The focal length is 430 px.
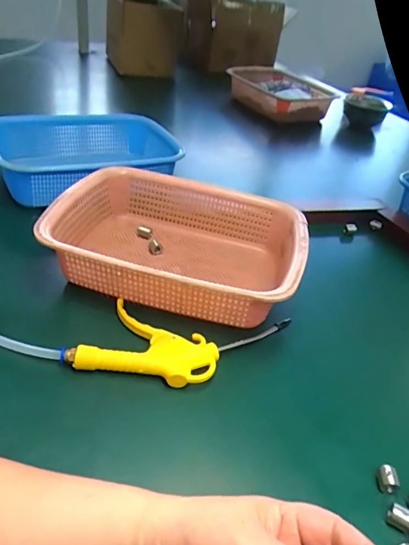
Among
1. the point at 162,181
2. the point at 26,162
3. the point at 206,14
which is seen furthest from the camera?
the point at 206,14

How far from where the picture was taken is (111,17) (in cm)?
108.6

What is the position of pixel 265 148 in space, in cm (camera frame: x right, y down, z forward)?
(15.3, -31.3, 107.9)

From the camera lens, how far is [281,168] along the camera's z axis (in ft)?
3.799

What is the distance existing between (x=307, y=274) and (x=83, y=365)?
307 millimetres

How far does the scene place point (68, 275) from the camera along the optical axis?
0.485m

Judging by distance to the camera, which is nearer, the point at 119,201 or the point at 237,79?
the point at 119,201

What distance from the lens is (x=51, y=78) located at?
1.298m

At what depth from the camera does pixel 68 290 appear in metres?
0.516

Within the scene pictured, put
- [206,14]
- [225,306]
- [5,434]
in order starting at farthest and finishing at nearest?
[206,14]
[225,306]
[5,434]

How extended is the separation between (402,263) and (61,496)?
568mm

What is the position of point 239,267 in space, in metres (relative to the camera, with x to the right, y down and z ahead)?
(0.046, -0.007, 0.564)

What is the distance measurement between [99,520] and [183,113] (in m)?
1.025

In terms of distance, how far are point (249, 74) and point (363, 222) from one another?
0.628 metres

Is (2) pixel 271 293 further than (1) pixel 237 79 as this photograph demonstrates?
No

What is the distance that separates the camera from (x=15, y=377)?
1.322 feet

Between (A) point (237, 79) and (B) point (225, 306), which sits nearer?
(B) point (225, 306)

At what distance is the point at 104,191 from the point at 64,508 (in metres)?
0.417

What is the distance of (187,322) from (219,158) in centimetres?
67.2

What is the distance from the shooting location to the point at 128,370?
1.353ft

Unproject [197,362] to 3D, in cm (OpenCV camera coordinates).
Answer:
(-0.7, 8.9, 42.4)

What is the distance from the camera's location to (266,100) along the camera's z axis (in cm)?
102.5

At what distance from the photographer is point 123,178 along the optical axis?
0.599 meters
